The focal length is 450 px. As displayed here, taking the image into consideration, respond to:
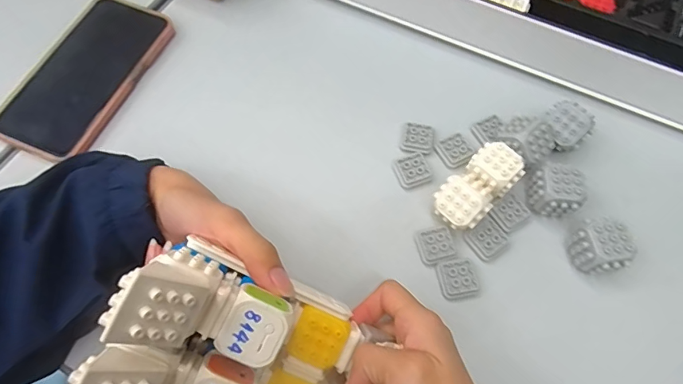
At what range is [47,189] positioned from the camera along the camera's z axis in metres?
0.289

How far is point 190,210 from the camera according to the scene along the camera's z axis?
0.270 metres

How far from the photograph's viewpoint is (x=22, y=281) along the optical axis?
27.3cm

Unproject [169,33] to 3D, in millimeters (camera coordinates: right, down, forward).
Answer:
(-161, -148, 421)

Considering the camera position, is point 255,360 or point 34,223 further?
point 34,223

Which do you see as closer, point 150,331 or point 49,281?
point 150,331

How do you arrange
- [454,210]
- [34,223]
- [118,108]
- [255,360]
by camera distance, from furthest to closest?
[118,108] → [454,210] → [34,223] → [255,360]

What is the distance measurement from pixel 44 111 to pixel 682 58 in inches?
20.95

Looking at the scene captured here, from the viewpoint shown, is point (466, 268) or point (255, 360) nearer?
point (255, 360)

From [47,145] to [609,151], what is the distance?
1.566 feet

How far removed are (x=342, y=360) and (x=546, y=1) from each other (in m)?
0.345

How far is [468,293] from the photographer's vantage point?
0.326m

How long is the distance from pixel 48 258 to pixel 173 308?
144 millimetres

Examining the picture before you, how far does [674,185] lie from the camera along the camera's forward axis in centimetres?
39.5

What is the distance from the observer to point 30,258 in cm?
27.2

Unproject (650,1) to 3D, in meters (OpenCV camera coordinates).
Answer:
(0.276, -0.170, 0.401)

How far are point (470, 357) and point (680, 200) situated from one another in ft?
0.808

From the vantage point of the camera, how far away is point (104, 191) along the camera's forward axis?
28.7 cm

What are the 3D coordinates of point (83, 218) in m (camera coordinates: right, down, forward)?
(-0.160, 0.016, 0.279)

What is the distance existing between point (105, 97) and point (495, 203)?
0.338 meters

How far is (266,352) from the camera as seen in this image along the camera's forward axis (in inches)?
8.52

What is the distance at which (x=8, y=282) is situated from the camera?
10.65 inches

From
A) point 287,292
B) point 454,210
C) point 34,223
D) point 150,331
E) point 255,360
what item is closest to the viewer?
point 150,331
